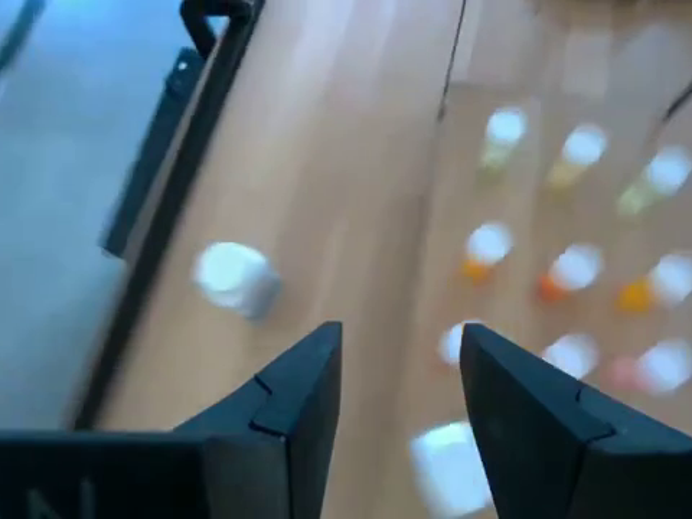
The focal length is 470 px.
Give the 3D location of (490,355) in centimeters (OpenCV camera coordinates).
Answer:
(2.6, 1.7, 8.3)

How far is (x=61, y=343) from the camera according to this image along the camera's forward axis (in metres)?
1.300

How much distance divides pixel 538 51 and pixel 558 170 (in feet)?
0.607

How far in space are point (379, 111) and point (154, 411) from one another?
1.171ft

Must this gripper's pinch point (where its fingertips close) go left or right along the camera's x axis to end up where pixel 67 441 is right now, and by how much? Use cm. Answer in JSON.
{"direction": "left", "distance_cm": 3.5}

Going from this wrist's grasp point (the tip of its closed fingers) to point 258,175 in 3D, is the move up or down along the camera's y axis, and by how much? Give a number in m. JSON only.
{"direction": "up", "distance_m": 0.104}

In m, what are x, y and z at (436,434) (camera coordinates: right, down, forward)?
(0.055, 0.107, 0.280)

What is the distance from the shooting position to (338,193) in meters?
0.459

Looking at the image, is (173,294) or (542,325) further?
(173,294)

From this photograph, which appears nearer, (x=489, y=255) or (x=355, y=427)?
(x=489, y=255)

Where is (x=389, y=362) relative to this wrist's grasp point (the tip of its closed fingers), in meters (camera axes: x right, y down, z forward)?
(0.025, 0.070, 0.295)

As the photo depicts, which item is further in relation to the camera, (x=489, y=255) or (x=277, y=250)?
(x=277, y=250)

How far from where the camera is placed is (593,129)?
1.353ft

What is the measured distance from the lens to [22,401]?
1.255 m

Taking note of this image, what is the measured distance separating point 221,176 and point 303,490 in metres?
0.439

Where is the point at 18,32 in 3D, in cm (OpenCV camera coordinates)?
(-116.1, -80.4, 168.1)

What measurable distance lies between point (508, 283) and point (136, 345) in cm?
33.0

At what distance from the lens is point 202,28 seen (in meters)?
0.524

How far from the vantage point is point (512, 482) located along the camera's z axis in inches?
2.98

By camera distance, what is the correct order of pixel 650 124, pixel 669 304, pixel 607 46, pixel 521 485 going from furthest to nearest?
1. pixel 607 46
2. pixel 650 124
3. pixel 669 304
4. pixel 521 485

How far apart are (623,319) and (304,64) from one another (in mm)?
400

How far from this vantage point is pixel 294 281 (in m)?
0.434

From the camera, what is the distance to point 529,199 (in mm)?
395

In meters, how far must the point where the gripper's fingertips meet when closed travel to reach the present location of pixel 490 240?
0.233

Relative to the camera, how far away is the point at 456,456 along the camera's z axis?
0.850 feet

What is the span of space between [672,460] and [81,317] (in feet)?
4.924

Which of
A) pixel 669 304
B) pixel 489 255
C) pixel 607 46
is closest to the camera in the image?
pixel 489 255
